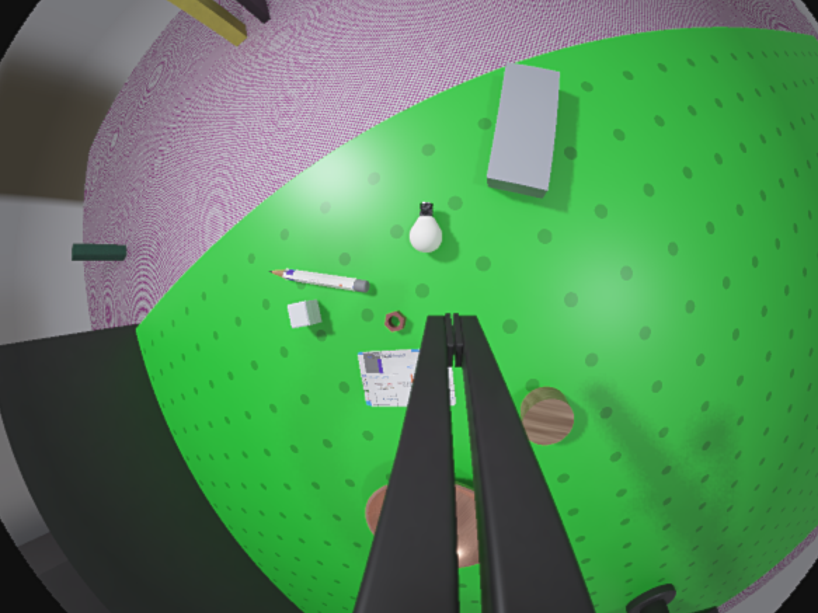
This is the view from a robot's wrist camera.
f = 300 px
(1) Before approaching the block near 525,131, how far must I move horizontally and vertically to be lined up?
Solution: That's 6.5 centimetres right and 8.0 centimetres up.
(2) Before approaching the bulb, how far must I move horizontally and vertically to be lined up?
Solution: That's 1.1 centimetres left and 0.0 centimetres up.
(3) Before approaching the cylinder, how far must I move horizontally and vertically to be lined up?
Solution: That's 8.5 centimetres right and 11.6 centimetres down.
